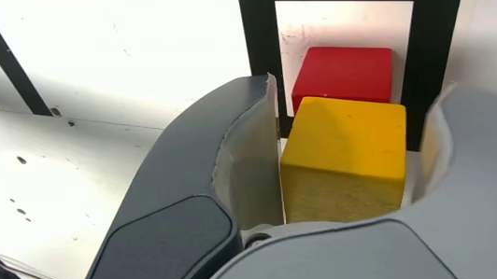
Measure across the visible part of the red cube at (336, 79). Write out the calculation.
Actual size ≈ 4.0 cm
Endpoints: (296, 79), (391, 79)
Size in pixels = 391 − 296 = 95 px
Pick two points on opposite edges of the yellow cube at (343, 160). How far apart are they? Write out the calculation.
Actual size ≈ 3.9 cm
Endpoints: (281, 160), (404, 160)
Size in pixels = 404 − 281 = 123 px
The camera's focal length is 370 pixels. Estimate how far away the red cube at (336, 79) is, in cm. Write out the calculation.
Distance from the camera = focal length × actual size / size in pixels = 370 × 4.0 / 95 = 15.6 cm
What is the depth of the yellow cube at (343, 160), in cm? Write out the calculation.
Distance from the camera = focal length × actual size / size in pixels = 370 × 3.9 / 123 = 11.7 cm
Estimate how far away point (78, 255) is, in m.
0.455
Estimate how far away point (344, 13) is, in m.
0.165
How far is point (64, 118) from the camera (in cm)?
27.5
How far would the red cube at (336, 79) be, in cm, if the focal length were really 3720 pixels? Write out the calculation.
Distance from the camera = focal length × actual size / size in pixels = 3720 × 4.0 / 95 = 156.6 cm
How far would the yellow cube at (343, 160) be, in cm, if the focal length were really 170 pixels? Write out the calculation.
Distance from the camera = focal length × actual size / size in pixels = 170 × 3.9 / 123 = 5.4 cm
